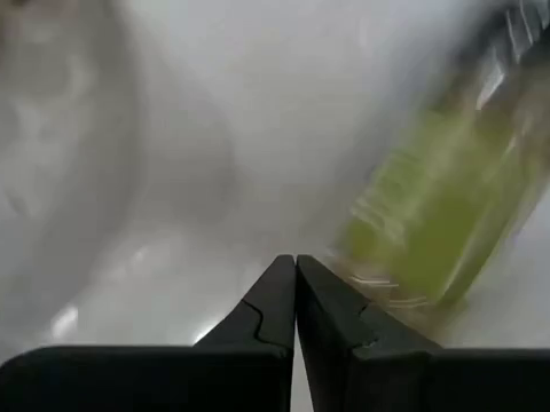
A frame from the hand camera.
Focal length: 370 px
Point to the blurred greenish jar.
(445, 206)
Tell me how far into the scene the surface at (22, 129) sits, measured from the camera.
roughly 6.3 inches
